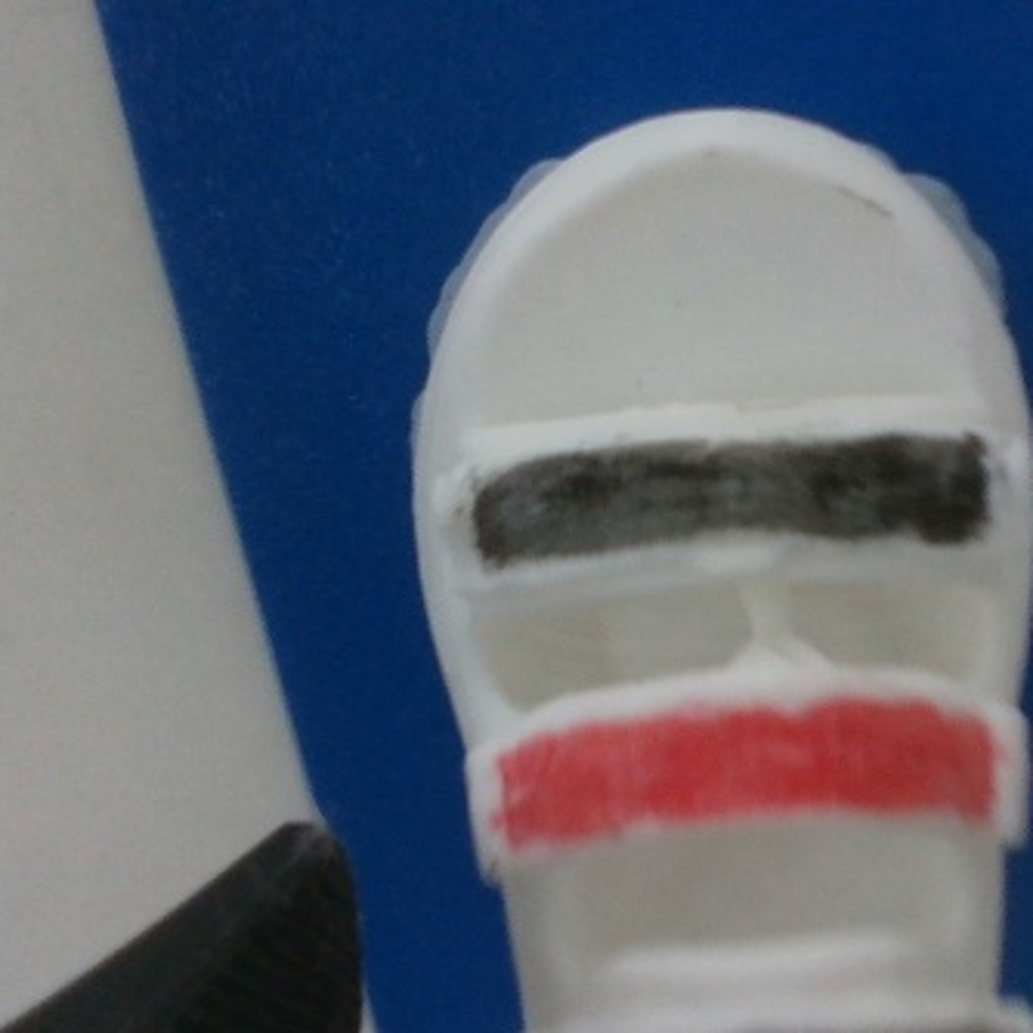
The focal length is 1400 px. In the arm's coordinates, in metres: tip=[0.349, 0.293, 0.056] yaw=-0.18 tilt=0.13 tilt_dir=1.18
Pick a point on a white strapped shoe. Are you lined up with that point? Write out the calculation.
White strapped shoe: at (731, 620)
Going straight down, the gripper lands at: (777, 926)
Offset right in the picture ≈ -0.004 m
Offset up in the picture ≈ 0.027 m
Picture right, in the arm's axes = (cos(yaw), sin(yaw)) = (cos(-0.18), sin(-0.18)) = (0.984, -0.179)
Picture up, in the arm's axes = (-sin(yaw), cos(yaw)) = (0.179, 0.984)
Move = offset right × picture right + offset up × picture up = -0.004 × (0.984, -0.179) + 0.027 × (0.179, 0.984) = (0.001, 0.027) m
Goal = tip + move = (0.349, 0.293) + (0.001, 0.027) = (0.350, 0.320) m
Length of the move = √(0.001² + 0.027²) = 0.027 m
Lined up (within 0.02 m)? 0.027 ≥ 0.02, so no
